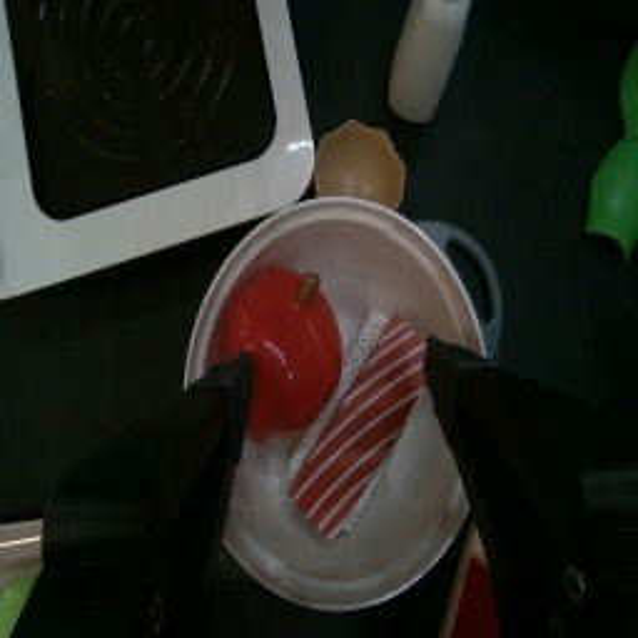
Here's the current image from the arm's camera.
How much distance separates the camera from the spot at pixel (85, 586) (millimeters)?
approximately 69 millimeters

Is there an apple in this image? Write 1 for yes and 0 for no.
1

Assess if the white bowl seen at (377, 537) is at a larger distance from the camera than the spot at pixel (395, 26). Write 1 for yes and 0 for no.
0

